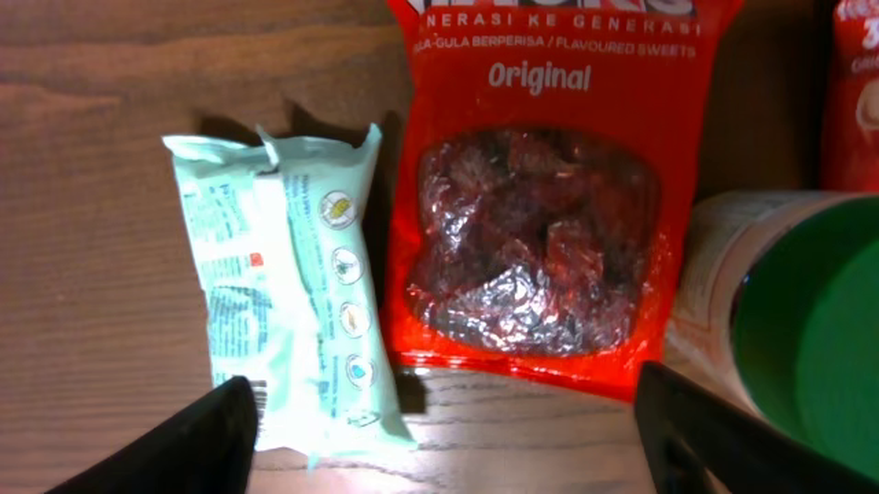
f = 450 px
Relative to the camera, the red snack bag seen at column 547, row 166 sits at a depth of 13.6 centimetres.
Along the gripper's pointing direction, the package seen at column 272, row 196 lies ahead of the fingertips by 7.2 centimetres.
The arm's lateral step to align the jaws with the package seen at column 272, row 196 is 5.5 centimetres left.
You point straight at the red snack bag seen at column 547, row 166 after moving 3.4 centimetres right and 3.6 centimetres up.
